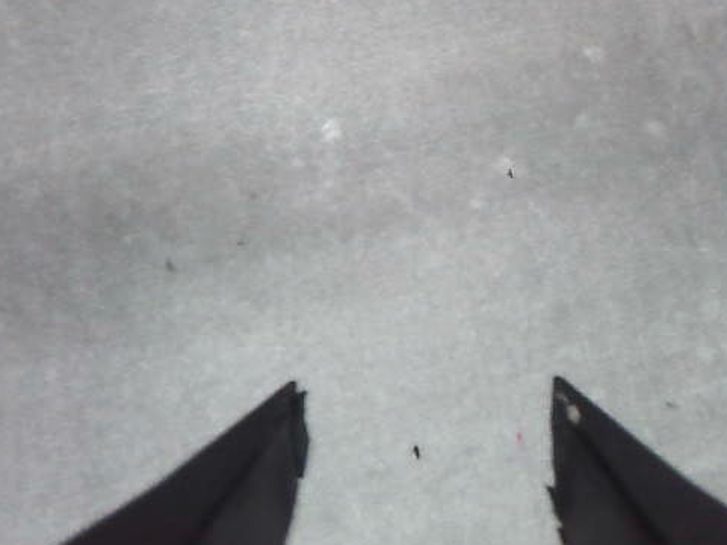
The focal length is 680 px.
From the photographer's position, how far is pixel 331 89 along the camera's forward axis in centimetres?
29.8

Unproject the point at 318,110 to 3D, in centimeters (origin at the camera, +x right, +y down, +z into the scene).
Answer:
(-2.0, -7.0, 29.7)

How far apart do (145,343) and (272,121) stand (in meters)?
0.10

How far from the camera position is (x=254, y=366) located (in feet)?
0.94

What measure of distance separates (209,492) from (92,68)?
9.73 inches

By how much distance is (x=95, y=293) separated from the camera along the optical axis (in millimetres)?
284

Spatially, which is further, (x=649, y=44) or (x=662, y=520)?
(x=649, y=44)

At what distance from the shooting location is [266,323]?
0.29 m

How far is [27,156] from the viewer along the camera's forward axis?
0.29m

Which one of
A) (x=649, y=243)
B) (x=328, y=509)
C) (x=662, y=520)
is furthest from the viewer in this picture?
(x=649, y=243)

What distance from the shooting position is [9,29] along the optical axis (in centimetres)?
29.0

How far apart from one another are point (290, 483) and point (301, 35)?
23.1 cm

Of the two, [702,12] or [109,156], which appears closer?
[109,156]

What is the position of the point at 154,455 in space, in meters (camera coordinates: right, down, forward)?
(-0.080, 0.070, 0.280)

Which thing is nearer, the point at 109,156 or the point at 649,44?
the point at 109,156

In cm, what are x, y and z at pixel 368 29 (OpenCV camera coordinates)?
(0.2, -10.8, 30.1)

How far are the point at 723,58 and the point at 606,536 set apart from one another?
29.6cm

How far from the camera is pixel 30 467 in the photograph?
0.907ft

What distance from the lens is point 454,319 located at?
293 mm

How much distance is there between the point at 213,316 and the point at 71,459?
7.4 cm

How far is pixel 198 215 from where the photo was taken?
28.9 cm

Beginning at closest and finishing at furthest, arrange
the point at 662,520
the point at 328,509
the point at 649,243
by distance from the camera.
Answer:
the point at 662,520, the point at 328,509, the point at 649,243

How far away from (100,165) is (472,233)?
0.512 ft
